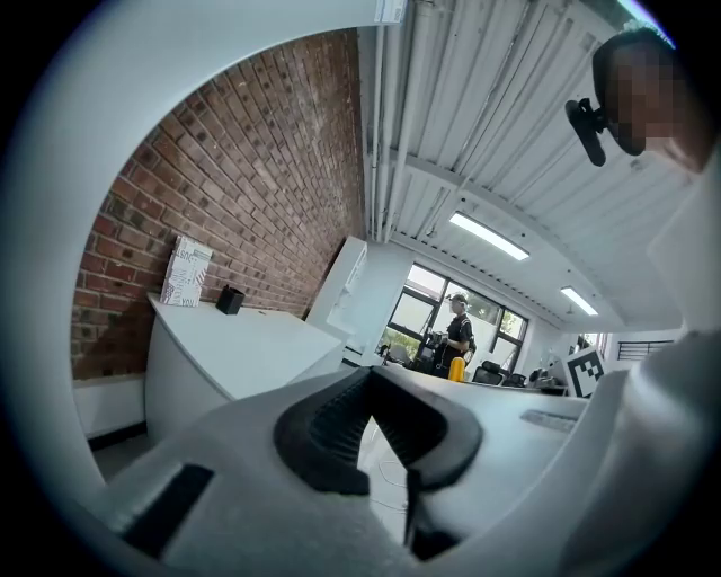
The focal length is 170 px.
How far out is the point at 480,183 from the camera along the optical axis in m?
1.63

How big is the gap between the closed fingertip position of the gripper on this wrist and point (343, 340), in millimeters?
2044

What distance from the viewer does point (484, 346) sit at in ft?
11.78

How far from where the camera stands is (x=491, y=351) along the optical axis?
11.481ft

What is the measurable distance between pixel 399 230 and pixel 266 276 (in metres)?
3.02

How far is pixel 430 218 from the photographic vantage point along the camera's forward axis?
2.65m

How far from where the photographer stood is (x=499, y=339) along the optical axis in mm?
3647

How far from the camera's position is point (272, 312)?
123.8 centimetres

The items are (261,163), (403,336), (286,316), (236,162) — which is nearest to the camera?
(236,162)

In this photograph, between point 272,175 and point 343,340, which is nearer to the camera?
point 272,175

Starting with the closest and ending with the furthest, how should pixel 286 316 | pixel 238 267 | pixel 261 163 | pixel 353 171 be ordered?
pixel 261 163 → pixel 238 267 → pixel 286 316 → pixel 353 171

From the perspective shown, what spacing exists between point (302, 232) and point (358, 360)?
2724 millimetres

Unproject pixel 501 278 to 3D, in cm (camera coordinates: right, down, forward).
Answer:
(307.5, -15.7, 328.1)

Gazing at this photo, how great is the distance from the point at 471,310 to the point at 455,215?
9.163 ft

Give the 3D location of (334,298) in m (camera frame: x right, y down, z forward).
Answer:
(-0.417, 0.156, 2.120)

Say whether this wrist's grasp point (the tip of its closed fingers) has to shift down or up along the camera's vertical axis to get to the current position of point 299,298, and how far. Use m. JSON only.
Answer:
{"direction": "down", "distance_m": 0.081}

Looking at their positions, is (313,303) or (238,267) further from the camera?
(313,303)

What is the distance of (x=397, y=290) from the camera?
3477mm

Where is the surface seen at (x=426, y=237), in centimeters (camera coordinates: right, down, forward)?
(121.7, -99.7, 330.3)

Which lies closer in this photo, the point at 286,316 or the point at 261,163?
the point at 261,163

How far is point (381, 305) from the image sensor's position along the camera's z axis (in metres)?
3.41

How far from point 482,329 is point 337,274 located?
3775 millimetres

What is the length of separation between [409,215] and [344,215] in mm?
1478

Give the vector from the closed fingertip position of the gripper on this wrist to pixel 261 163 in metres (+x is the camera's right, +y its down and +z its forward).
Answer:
(-0.526, -0.655, 0.542)

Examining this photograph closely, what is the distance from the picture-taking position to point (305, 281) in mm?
1781

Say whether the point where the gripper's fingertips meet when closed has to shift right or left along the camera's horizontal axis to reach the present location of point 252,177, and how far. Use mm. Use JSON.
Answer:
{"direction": "left", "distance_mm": 561}

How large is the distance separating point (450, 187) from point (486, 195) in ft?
1.45
